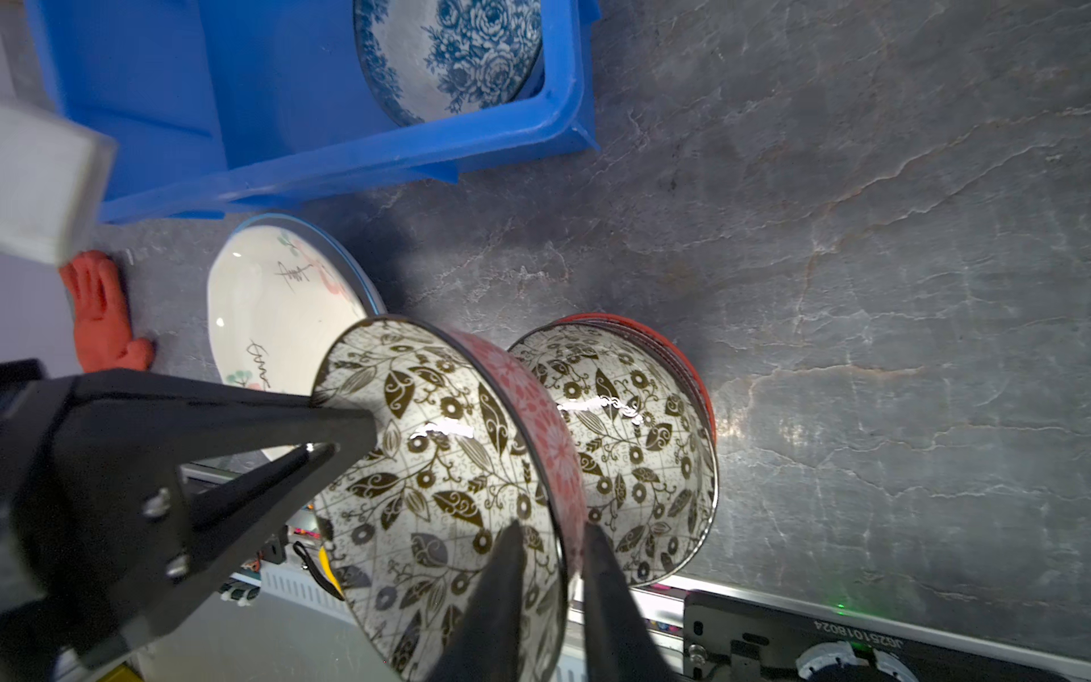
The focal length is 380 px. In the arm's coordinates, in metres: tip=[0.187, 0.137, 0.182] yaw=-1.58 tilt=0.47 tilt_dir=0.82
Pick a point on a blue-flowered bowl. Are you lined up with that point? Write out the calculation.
Blue-flowered bowl: at (453, 53)
Going straight down, the gripper lands at: (615, 415)
Offset right in the image ≈ -0.115 m
Offset up in the image ≈ 0.185 m
Image right, in the arm's axes = (cos(yaw), sin(yaw)) = (cos(-1.58), sin(-1.58)) = (-0.009, -1.000)
Image up, in the arm's axes = (-sin(yaw), cos(yaw)) = (1.000, -0.009)
Move = offset right · image right + offset up · image up = -0.115 · (-0.009, -1.000) + 0.185 · (1.000, -0.009) = (0.186, 0.113) m
New position = tip + move = (0.187, 0.137) + (0.186, 0.113) = (0.373, 0.250) m
Distance to move = √(0.186² + 0.113²) = 0.218 m
Lined up (within 0.02 m)? 0.218 ≥ 0.02, so no
